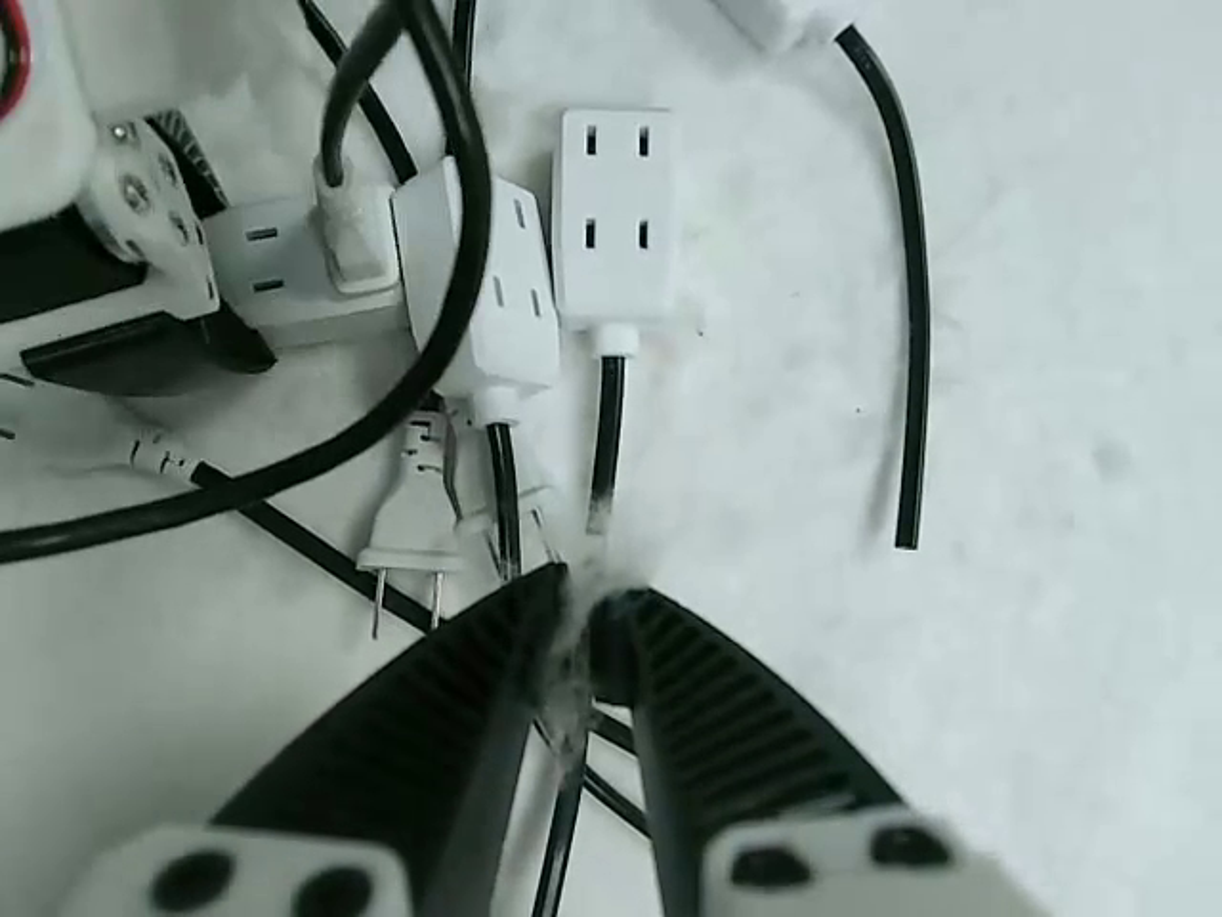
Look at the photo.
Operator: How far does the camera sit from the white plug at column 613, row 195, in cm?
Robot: The depth at the white plug at column 613, row 195 is 19.4 centimetres.
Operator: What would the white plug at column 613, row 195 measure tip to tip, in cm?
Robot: The true length of the white plug at column 613, row 195, not its pixel size, is 5.4 centimetres.
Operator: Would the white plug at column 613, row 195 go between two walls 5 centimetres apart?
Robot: yes
